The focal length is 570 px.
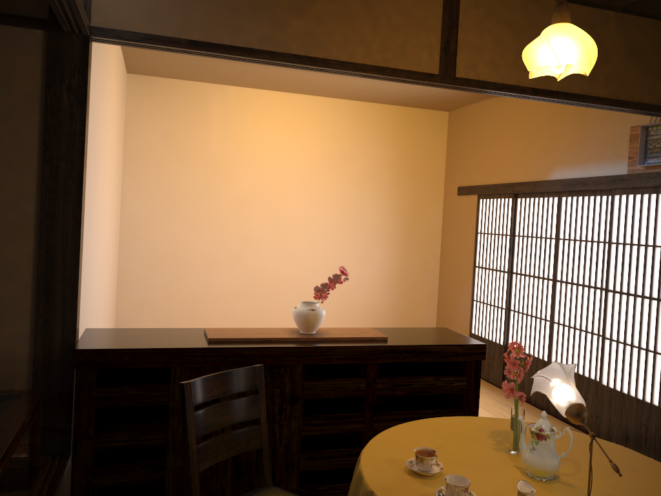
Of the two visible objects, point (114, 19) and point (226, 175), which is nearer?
point (114, 19)

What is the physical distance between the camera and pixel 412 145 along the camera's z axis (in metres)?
7.07

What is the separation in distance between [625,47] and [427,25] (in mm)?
1380

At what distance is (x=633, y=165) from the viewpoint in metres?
4.34

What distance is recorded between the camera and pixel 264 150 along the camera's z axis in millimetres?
6540

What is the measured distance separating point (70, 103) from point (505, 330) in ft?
15.3

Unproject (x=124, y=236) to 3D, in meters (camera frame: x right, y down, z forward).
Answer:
(-2.21, 0.06, 6.14)

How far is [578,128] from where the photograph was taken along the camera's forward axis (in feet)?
16.2

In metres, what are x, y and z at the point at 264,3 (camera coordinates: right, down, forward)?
(-0.34, -1.18, 2.95)

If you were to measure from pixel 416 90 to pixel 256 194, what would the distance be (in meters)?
2.11

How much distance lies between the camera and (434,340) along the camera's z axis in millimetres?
3298

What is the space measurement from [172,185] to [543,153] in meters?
3.84

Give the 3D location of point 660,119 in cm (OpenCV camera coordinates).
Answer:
(236, -80, 411)

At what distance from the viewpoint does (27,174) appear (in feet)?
8.77

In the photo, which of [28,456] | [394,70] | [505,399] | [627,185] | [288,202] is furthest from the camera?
[288,202]

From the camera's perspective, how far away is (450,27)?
326 cm

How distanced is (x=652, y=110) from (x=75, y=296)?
11.8 feet

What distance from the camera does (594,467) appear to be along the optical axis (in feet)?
7.61

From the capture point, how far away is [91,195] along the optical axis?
11.1 feet

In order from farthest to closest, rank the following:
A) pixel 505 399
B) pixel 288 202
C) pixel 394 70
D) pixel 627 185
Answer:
pixel 288 202
pixel 505 399
pixel 627 185
pixel 394 70

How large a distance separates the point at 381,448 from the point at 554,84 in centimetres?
240

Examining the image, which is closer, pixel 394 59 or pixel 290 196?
pixel 394 59

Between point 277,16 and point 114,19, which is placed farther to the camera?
point 277,16
